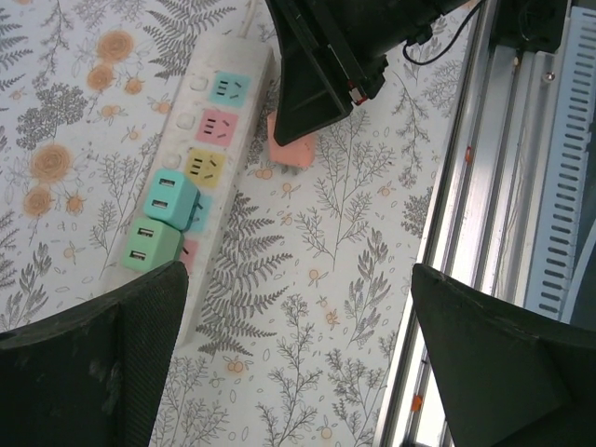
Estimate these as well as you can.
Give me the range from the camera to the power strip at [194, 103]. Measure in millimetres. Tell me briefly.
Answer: About 350 mm from the camera.
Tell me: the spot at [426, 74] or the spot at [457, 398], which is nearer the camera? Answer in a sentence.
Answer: The spot at [457, 398] is in front.
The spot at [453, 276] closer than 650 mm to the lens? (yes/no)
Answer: Yes
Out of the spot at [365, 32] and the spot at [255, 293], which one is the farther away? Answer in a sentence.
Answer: The spot at [255, 293], it's more distant.
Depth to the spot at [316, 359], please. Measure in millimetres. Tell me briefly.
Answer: Roughly 325 mm.
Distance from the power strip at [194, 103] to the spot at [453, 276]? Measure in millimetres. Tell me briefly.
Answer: Estimated: 296 mm.
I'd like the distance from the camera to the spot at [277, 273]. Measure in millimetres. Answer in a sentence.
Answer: The spot at [277, 273] sits about 343 mm away.
